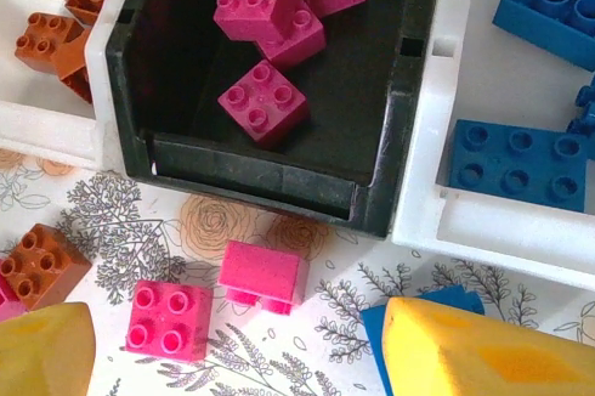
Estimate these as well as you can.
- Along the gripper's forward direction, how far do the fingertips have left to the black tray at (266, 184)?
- 10.4 cm.
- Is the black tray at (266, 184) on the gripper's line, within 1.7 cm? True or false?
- False.
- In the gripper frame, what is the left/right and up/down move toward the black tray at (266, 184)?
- 1.4 cm right and 2.8 cm down.
